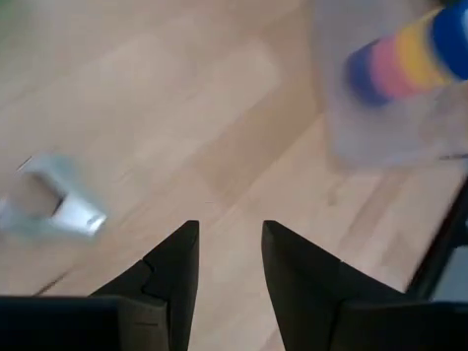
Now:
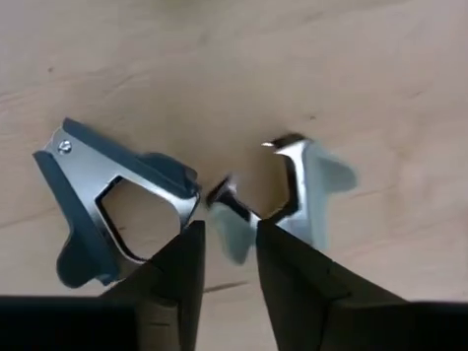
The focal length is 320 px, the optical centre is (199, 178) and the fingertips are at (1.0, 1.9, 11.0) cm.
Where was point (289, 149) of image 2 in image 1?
[34, 166]
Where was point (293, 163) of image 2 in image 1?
[43, 173]
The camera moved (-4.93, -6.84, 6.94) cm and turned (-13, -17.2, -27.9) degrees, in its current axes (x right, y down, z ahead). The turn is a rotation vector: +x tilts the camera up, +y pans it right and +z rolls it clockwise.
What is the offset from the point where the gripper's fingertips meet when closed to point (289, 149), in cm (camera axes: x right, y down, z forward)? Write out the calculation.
Same point in image 1: (34, 166)
Lens distortion: small
Without the rotation = (34, 166) rotated by (13, 17.2, 27.9) degrees = (173, 46)
Parallax in x = 173 - 289 = -116 px
Pixels from centre = 173 - 199 = -26 px
Depth = (focal length × move right - pixels from centre × move ahead) / parallax = (320 × (-4.93) - (-26) × 6.94) / (-116) = (-1577.6 - (-180.44)) / (-116) = -1397.16 / (-116) = 12.0 cm
Right of the camera = (x - centre x) × depth / focal length = (289 - 199) × 12.0 / 320 = 3.4 cm
Down from the camera = (y - centre y) × depth / focal length = (149 - 178) × 12.0 / 320 = -1.1 cm
Offset = (right, down, depth) - fingertips = (3.4, -1.1, 12.0) - (1.0, 1.9, 11.0) = (2.4, -3.0, 1.0) cm
Is that point where the fingertips would close? no
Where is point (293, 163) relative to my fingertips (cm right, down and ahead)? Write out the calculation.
Same point in image 1: (43, 173)
Lens distortion: small
Without the rotation = (43, 173) rotated by (13, 17.2, 27.9) degrees = (178, 56)
Parallax in x = 178 - 293 = -115 px
Pixels from centre = 178 - 199 = -21 px
Depth = (focal length × move right - pixels from centre × move ahead) / parallax = (320 × (-4.93) - (-21) × 6.94) / (-115) = (-1577.6 - (-145.74)) / (-115) = -1431.86 / (-115) = 12.5 cm
Right of the camera = (x - centre x) × depth / focal length = (293 - 199) × 12.5 / 320 = 3.7 cm
Down from the camera = (y - centre y) × depth / focal length = (163 - 178) × 12.5 / 320 = -0.6 cm
Offset = (right, down, depth) - fingertips = (3.7, -0.6, 12.5) - (1.0, 1.9, 11.0) = (2.7, -2.5, 1.5) cm
Is that point where the fingertips would close? no
